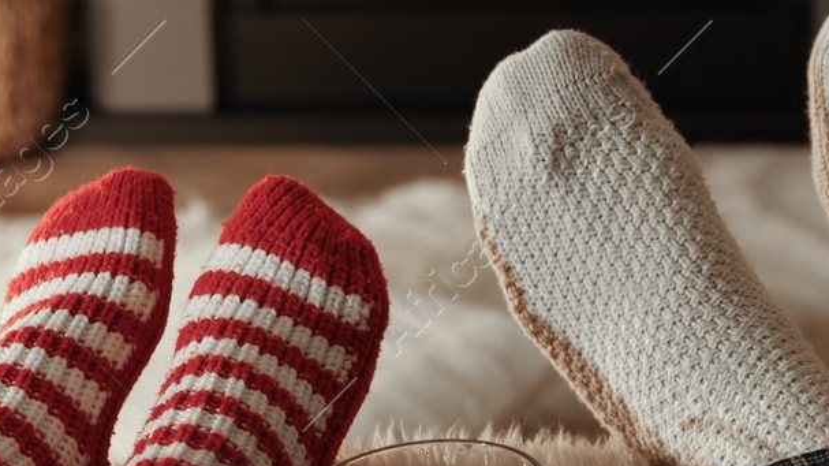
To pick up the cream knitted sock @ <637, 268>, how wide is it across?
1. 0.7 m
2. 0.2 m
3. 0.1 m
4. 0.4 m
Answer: 3. 0.1 m
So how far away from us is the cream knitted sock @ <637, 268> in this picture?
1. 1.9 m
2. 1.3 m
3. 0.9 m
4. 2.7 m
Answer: 2. 1.3 m
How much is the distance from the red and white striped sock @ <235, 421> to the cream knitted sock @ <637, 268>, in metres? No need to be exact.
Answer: 0.2 m
